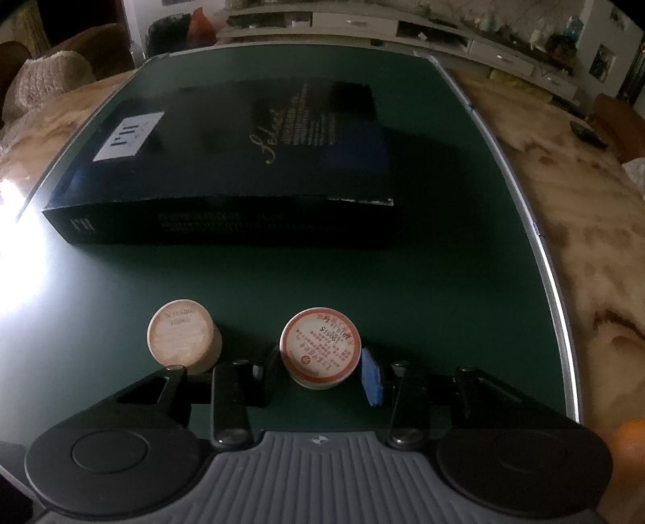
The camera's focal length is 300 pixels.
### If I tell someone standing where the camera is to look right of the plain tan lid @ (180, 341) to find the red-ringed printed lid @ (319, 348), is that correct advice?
yes

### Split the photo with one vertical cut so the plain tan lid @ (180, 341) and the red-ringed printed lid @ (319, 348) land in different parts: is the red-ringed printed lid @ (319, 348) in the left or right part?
right

